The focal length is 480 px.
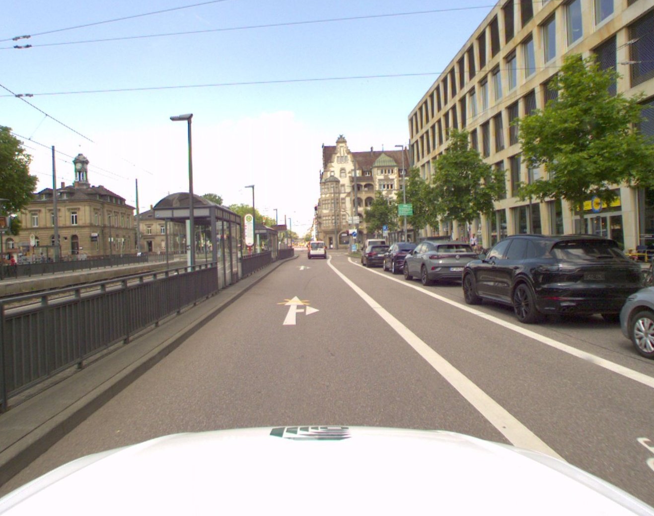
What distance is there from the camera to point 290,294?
14.5 metres

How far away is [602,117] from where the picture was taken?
14849 millimetres

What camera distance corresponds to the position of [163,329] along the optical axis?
8.07 metres

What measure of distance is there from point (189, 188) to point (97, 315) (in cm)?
635

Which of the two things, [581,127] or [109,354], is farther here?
[581,127]

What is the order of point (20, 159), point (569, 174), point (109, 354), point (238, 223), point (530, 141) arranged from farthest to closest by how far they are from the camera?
point (20, 159) → point (238, 223) → point (530, 141) → point (569, 174) → point (109, 354)

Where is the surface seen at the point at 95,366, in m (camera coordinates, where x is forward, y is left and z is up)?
(5.63, 2.77, -1.27)

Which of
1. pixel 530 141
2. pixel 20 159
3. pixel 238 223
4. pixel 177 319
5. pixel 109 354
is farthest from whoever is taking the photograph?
pixel 20 159

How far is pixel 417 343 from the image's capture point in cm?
730

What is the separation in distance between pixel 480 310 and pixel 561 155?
19.3 feet

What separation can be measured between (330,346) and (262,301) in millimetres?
5995

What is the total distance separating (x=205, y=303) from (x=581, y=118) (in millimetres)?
12352

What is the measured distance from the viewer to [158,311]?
327 inches

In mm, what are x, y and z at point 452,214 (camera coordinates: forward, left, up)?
(28478, -7242, 2515)

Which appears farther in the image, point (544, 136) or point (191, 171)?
point (544, 136)

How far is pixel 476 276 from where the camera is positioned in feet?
38.0

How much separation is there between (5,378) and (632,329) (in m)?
7.37

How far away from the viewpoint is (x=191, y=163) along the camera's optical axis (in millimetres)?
11798

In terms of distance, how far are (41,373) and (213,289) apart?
8691mm

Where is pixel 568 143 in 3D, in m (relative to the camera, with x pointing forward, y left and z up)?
(15.49, -7.58, 3.58)

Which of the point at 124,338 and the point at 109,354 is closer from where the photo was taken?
the point at 109,354

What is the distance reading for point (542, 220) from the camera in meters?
31.7

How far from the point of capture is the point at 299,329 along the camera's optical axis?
859 cm
